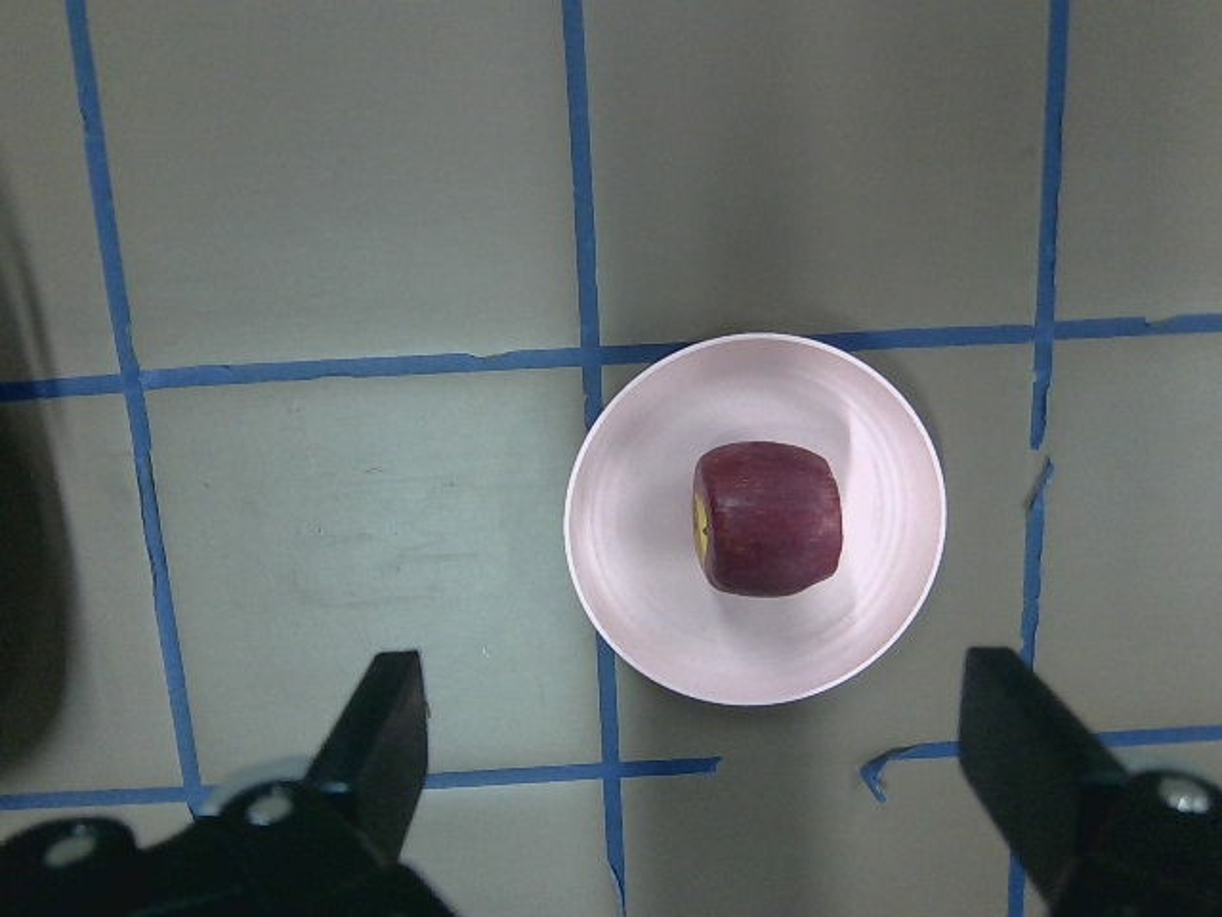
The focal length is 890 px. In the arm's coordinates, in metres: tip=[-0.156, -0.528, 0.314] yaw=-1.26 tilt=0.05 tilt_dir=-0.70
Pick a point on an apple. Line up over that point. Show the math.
Apple: pixel (766, 497)
Spot straight below the gripper: (635, 425)
Offset right in the image ≈ 0.057 m
Offset up in the image ≈ -0.025 m
Image right, in the arm's axes = (cos(yaw), sin(yaw)) = (cos(-1.26), sin(-1.26)) = (0.306, -0.952)
Image up, in the arm's axes = (-sin(yaw), cos(yaw)) = (0.952, 0.306)
Move = offset right * image right + offset up * image up = 0.057 * (0.306, -0.952) + (-0.025) * (0.952, 0.306) = (-0.006, -0.062) m
Goal = tip + move = (-0.156, -0.528) + (-0.006, -0.062) = (-0.162, -0.590) m
Length of the move = sqrt((-0.006)^2 + (-0.062)^2) = 0.062 m
Lined up already (within 0.02 m)? 0.062 >= 0.02, so no
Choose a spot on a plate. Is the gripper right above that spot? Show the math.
Plate: pixel (718, 648)
Spot straight below the gripper: (635, 425)
Offset right in the image ≈ 0.044 m
Offset up in the image ≈ -0.125 m
Image right, in the arm's axes = (cos(yaw), sin(yaw)) = (cos(-1.26), sin(-1.26)) = (0.306, -0.952)
Image up, in the arm's axes = (-sin(yaw), cos(yaw)) = (0.952, 0.306)
Move = offset right * image right + offset up * image up = 0.044 * (0.306, -0.952) + (-0.125) * (0.952, 0.306) = (-0.106, -0.080) m
Goal = tip + move = (-0.156, -0.528) + (-0.106, -0.080) = (-0.262, -0.608) m
Length of the move = sqrt((-0.106)^2 + (-0.080)^2) = 0.133 m
Lined up (within 0.02 m)? 0.133 >= 0.02, so no
